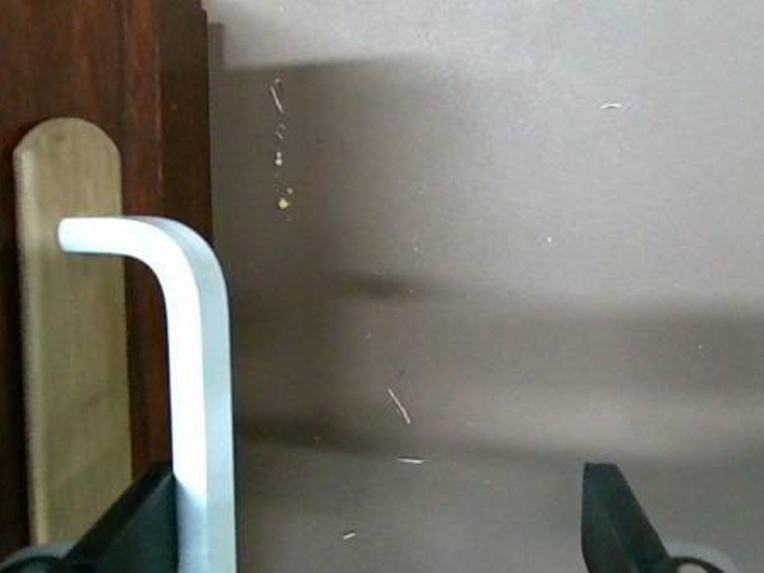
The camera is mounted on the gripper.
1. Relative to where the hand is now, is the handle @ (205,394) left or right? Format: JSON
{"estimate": "left"}
